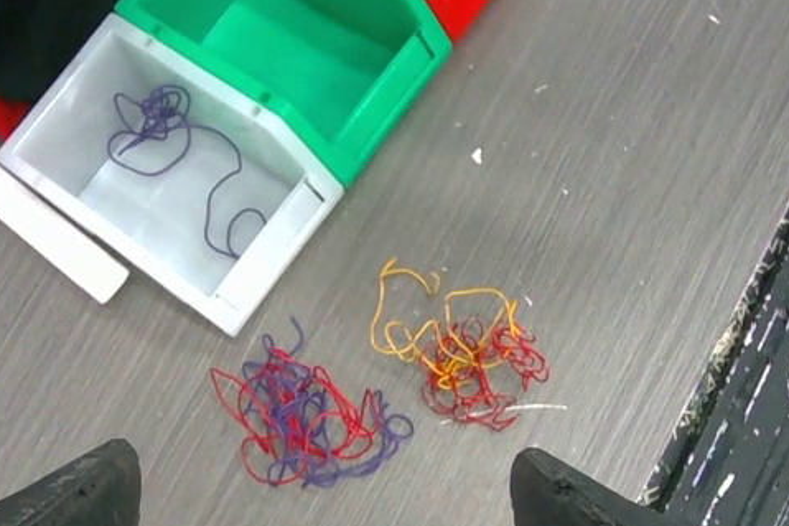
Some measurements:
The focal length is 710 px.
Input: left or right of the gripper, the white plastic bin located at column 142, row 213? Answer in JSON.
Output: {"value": "left"}
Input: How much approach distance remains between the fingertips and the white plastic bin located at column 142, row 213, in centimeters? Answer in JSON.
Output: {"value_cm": 32.7}
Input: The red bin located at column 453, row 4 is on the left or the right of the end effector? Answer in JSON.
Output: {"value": "right"}
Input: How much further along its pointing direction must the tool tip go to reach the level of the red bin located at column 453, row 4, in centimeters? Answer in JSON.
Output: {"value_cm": 39.4}
